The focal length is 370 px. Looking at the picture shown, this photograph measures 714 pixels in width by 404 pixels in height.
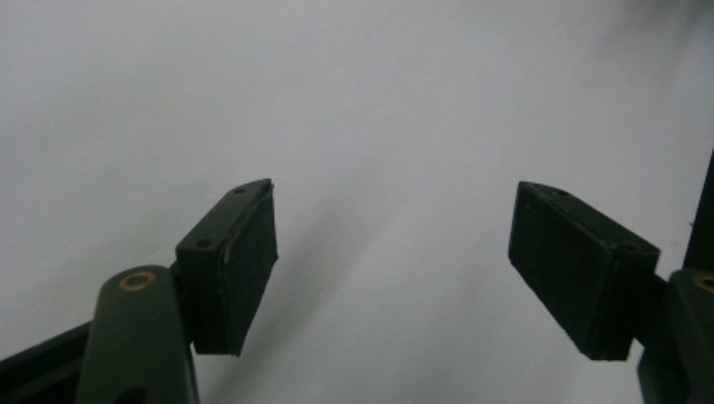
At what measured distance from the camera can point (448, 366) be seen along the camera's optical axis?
0.147 meters

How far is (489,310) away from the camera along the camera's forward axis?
15.9 cm

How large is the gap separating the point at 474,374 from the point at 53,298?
0.514 feet

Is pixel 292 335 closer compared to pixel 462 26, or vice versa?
pixel 292 335

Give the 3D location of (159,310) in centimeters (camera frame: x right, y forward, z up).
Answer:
(-3.2, 5.8, -1.7)

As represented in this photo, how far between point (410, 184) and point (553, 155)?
3.45 inches

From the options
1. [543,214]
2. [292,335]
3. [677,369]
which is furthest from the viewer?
[292,335]

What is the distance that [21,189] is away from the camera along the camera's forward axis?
13.0cm

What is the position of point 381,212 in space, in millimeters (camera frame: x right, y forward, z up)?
(11, 162, -5)

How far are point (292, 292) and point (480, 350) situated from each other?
82 millimetres

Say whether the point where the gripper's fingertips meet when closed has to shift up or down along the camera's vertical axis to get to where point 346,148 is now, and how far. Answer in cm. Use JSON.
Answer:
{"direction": "up", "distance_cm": 2.6}

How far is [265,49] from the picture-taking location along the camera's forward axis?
0.577 ft

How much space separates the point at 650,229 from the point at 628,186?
0.026m

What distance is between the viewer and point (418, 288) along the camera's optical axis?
155 mm

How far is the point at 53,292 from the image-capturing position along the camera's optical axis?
0.400 ft

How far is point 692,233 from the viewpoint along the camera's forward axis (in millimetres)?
201

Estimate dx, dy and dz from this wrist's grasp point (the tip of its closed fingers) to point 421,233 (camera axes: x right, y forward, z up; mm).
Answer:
(19, 52, -12)

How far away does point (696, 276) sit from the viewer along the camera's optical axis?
2.57 inches

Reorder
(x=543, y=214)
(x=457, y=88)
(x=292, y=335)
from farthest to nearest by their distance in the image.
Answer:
(x=457, y=88) > (x=292, y=335) > (x=543, y=214)

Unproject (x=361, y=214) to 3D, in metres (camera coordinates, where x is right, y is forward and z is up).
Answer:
(0.002, 0.159, -0.005)

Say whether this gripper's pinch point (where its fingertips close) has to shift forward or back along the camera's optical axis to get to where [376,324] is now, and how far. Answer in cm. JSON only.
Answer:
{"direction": "forward", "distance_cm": 3.4}

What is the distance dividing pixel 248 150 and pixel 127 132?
0.048 metres

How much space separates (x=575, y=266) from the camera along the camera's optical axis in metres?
0.078

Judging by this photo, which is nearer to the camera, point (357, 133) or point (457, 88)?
point (357, 133)

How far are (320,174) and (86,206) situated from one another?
8.9 cm

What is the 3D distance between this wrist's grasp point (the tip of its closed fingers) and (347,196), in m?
0.051
